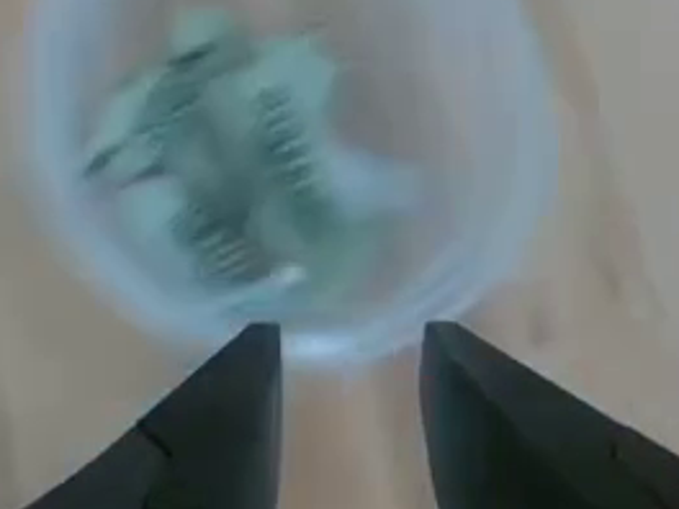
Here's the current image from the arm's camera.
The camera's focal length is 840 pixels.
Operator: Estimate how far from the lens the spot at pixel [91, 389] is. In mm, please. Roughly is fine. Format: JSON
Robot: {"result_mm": 194}
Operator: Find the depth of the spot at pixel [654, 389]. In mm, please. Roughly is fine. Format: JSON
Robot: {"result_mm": 239}
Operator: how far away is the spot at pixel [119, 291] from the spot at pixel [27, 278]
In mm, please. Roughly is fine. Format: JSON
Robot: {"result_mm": 57}
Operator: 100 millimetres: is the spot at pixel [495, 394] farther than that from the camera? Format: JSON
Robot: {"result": false}
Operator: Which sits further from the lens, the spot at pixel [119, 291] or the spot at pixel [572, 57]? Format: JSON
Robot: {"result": "spot at pixel [572, 57]"}
